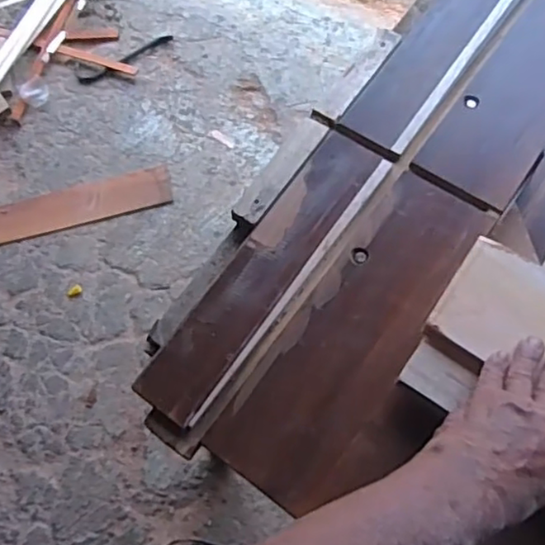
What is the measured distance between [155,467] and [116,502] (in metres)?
0.10

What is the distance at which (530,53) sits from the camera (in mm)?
718

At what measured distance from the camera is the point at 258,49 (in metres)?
1.72

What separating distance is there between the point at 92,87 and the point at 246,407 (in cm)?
137.1

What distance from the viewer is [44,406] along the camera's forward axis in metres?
1.37

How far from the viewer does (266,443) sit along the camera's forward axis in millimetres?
550

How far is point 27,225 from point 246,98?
2.195 feet

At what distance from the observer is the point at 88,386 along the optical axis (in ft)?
4.55

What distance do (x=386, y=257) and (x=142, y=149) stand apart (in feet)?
3.72

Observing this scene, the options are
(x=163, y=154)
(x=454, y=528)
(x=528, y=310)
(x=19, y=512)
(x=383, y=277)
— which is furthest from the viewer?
(x=163, y=154)

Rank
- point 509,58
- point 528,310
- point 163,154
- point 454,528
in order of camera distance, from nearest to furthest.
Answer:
point 454,528 < point 528,310 < point 509,58 < point 163,154

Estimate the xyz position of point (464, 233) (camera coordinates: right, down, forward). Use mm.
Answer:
(185, -39, 630)

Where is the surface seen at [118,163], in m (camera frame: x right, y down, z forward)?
(-0.405, -0.287, 1.596)

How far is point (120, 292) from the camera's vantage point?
57.80 inches

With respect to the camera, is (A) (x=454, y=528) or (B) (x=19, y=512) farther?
(B) (x=19, y=512)

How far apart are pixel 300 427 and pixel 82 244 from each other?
109.2 cm

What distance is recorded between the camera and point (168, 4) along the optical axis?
178.5cm

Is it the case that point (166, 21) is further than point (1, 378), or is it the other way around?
point (166, 21)

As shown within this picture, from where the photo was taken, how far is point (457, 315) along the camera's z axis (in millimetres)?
556

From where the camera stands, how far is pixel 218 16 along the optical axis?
1.76 metres

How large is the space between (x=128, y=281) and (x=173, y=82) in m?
0.59

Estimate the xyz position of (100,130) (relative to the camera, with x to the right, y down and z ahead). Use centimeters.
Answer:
(-46.7, -38.4, 163.8)

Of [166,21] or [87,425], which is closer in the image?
[87,425]
